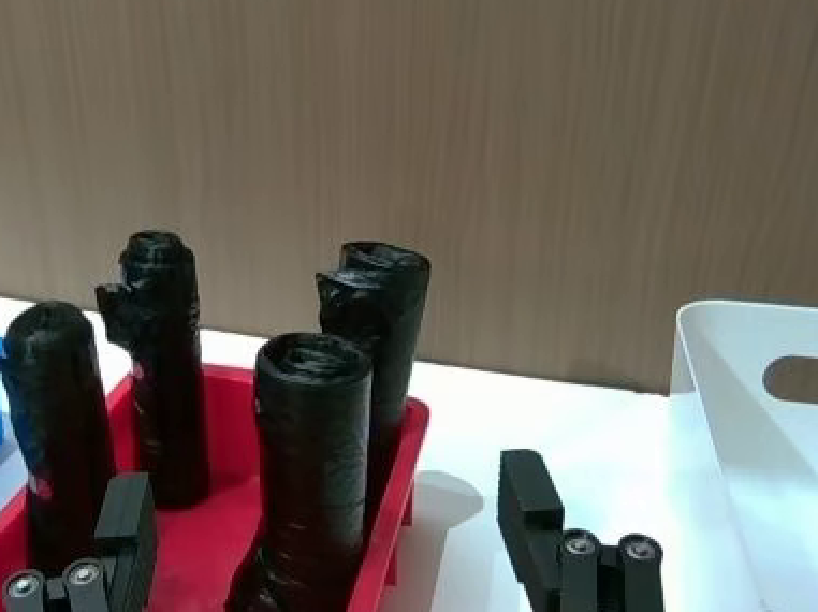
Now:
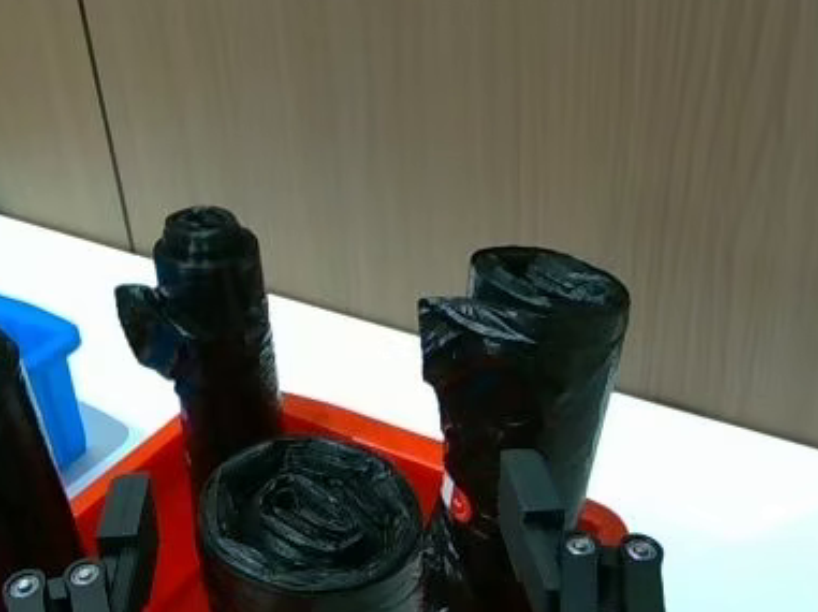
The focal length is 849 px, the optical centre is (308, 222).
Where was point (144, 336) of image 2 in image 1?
[116, 318]
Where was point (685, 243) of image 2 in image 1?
[431, 249]
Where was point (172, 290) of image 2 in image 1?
[140, 284]
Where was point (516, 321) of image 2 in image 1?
[376, 277]
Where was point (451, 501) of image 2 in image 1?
hidden
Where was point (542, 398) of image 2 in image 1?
[391, 320]
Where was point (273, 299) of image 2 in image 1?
hidden
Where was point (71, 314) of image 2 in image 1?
out of view
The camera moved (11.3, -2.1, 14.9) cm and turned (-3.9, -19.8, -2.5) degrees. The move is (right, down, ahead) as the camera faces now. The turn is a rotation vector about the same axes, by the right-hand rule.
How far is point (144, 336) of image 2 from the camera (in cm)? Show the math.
Same point in image 1: (116, 318)
Lens distortion: small
Corrected for the turn = (116, 318) rotated by (3.9, 19.8, 2.5) degrees = (411, 256)
Parallax in x = 411 − 144 = 267 px
Pixels from centre = 411 − 308 = 103 px
Depth = (focal length × move right − pixels from centre × move ahead) ÷ parallax = (849 × 11.3 − 103 × 14.9) ÷ 267 = (9593.7 − 1534.7) ÷ 267 = 8059 ÷ 267 = 30.2 cm
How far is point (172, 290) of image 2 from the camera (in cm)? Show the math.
Same point in image 1: (140, 284)
Lens distortion: small
Corrected for the turn = (140, 284) rotated by (3.9, 19.8, 2.5) degrees = (435, 224)
Parallax in x = 435 − 172 = 263 px
Pixels from centre = 435 − 308 = 127 px
Depth = (focal length × move right − pixels from centre × move ahead) ÷ parallax = (849 × 11.3 − 127 × 14.9) ÷ 263 = (9593.7 − 1892.3) ÷ 263 = 7701.4 ÷ 263 = 29.3 cm
